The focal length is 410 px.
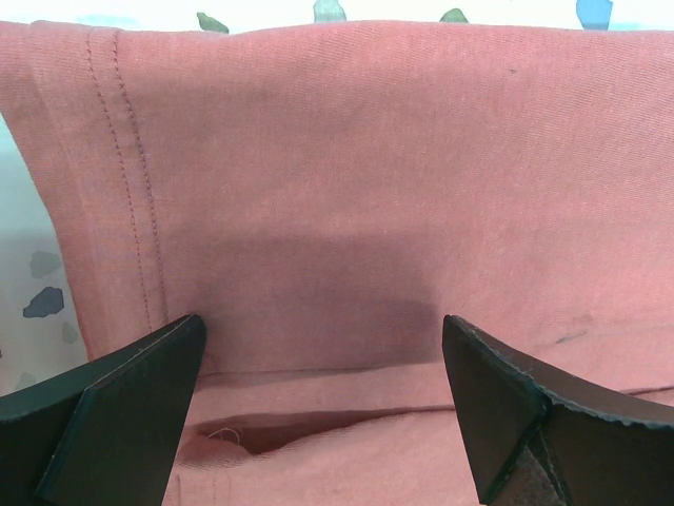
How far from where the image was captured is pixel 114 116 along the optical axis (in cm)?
11.6

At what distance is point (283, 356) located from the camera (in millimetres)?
158

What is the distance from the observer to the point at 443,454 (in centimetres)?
18.8

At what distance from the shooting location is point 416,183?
0.463 ft

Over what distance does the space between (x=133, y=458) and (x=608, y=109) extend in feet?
0.58

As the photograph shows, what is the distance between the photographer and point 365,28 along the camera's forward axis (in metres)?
0.12

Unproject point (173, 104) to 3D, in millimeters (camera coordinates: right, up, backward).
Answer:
(-49, 44, -118)

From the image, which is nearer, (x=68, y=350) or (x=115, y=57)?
(x=115, y=57)

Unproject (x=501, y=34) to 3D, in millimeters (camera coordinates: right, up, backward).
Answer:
(49, 69, -126)

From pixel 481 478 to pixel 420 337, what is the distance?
0.205 feet

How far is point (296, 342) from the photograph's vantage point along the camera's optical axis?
15.7cm

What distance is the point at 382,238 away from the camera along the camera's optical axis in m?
0.15

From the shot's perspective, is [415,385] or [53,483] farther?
[415,385]

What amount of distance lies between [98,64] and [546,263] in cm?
16.3

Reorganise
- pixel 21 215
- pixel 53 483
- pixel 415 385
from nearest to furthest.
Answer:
pixel 53 483
pixel 21 215
pixel 415 385

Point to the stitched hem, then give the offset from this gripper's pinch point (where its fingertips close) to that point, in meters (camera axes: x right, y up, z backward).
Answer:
[132, 179], offset (-0.056, 0.048, 0.024)

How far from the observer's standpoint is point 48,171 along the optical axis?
0.12 meters

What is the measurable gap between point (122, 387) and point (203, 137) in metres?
0.07
